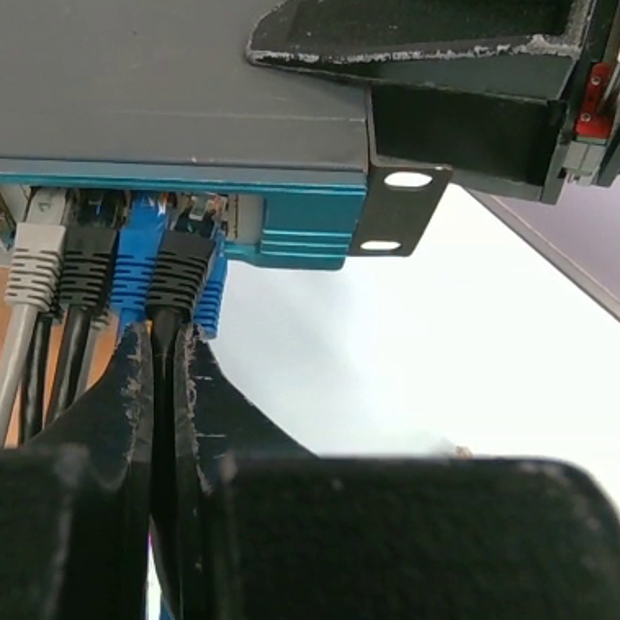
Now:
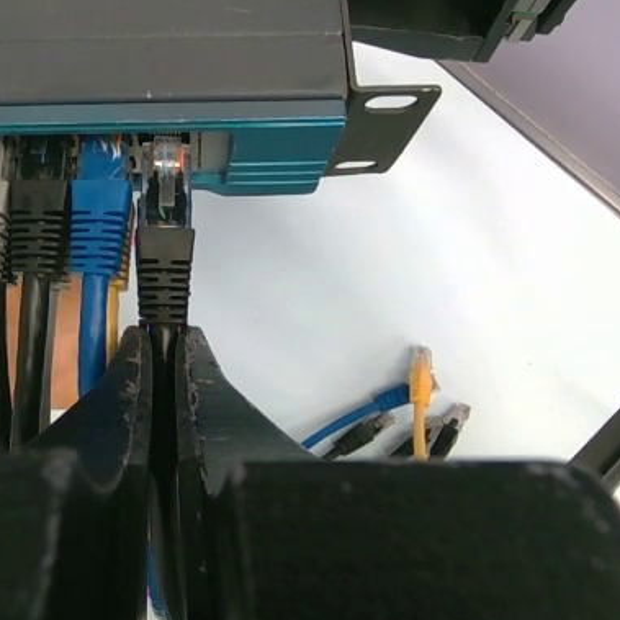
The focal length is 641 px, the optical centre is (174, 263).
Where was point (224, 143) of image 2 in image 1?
[259, 209]
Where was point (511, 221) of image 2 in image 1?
[560, 359]
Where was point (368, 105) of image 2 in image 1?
[388, 181]
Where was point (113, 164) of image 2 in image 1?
[157, 219]
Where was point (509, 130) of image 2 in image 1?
[556, 269]
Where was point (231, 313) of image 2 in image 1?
hidden
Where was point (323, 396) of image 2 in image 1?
hidden
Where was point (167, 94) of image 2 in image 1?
[210, 159]
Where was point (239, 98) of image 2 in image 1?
[272, 167]
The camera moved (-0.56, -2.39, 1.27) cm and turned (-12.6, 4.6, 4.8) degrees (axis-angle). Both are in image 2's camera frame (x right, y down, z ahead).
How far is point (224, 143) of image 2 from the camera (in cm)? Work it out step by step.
Same point in image 1: (259, 209)
Lens distortion: small
Corrected for the turn = (259, 209) rotated by (12.6, -4.6, -4.8) degrees = (199, 58)
Shift in y = 58 − 143 = -85 px
Pixels from centre = 58 − 263 = -205 px
Depth = (focal length × move down − pixels from centre × move ahead) / shift = (641 × (-2.39) − (-205) × 1.27) / (-85) = (-1531.99 − (-260.35)) / (-85) = -1271.64 / (-85) = 15.0 cm
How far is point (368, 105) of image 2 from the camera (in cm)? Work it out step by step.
Same point in image 1: (388, 181)
Lens distortion: small
Corrected for the turn = (388, 181) rotated by (12.6, -4.6, -4.8) degrees = (329, 18)
Shift in y = 18 − 105 = -87 px
Pixels from centre = 18 − 263 = -245 px
Depth = (focal length × move down − pixels from centre × move ahead) / shift = (641 × (-2.39) − (-245) × 1.27) / (-87) = (-1531.99 − (-311.15)) / (-87) = -1220.84 / (-87) = 14.0 cm
